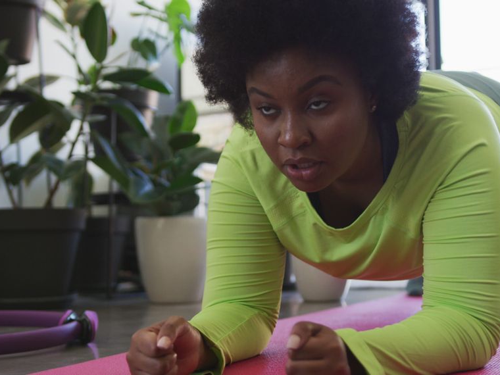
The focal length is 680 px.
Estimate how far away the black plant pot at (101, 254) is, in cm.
314.3
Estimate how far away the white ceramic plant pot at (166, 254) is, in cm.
274.2
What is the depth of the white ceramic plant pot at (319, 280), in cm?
265.4
